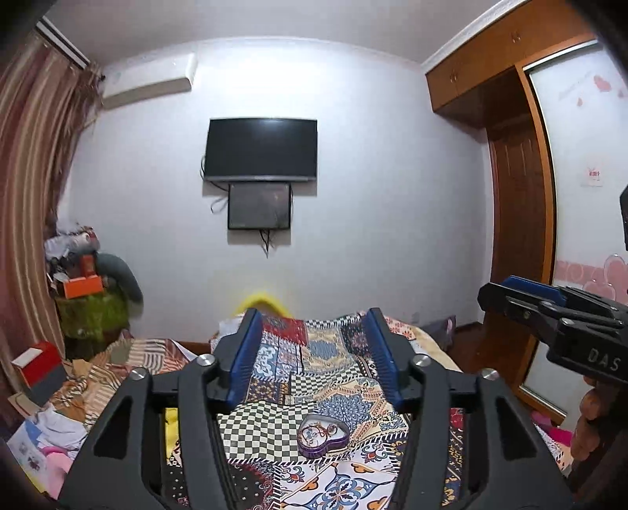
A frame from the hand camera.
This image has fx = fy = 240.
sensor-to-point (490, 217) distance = 185 centimetres.
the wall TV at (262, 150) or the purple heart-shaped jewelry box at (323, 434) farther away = The wall TV.
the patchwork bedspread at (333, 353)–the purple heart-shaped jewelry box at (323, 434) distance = 45 centimetres.
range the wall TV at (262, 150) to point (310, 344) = 117 centimetres.
